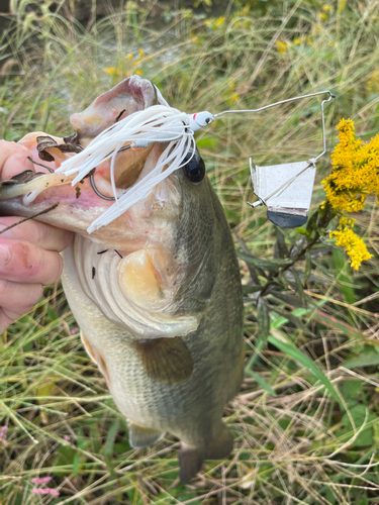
is the goldenrod flower at x=352, y=186 closer than 40 cm to the camera
Yes.
is the fishing lure closer than 30 cm to the camera
Yes.
is the green leaf at x=305, y=364 closer than 60 cm to the camera
Yes.
is the spot at pixel x=296, y=220 closer than 40 cm to the camera
Yes.
is the spot at pixel x=346, y=128 closer than 44 cm to the camera
Yes.
is the spot at pixel x=74, y=279 closer than 40 cm to the camera
Yes.
